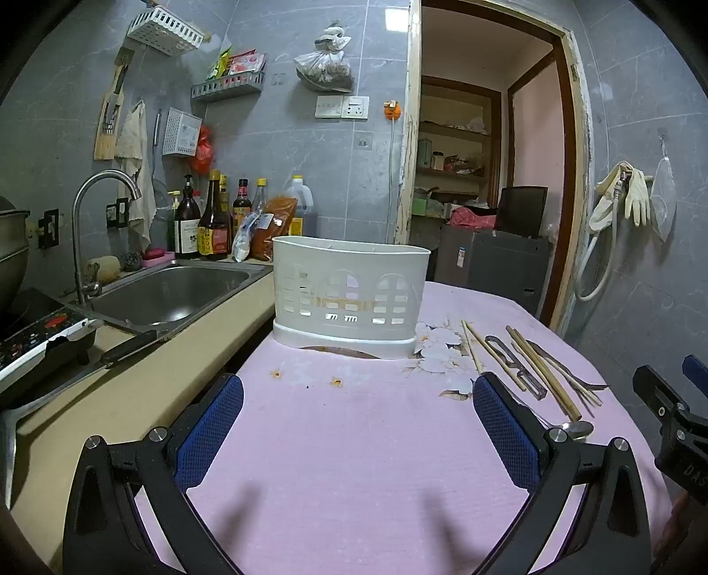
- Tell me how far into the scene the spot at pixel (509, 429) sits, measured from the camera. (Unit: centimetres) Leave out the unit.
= 7.3
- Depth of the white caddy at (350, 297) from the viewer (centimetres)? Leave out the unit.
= 30.0
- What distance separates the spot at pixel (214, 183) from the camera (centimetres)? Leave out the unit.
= 65.7
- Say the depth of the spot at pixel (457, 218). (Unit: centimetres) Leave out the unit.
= 177.9
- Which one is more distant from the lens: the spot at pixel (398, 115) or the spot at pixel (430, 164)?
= spot at pixel (430, 164)
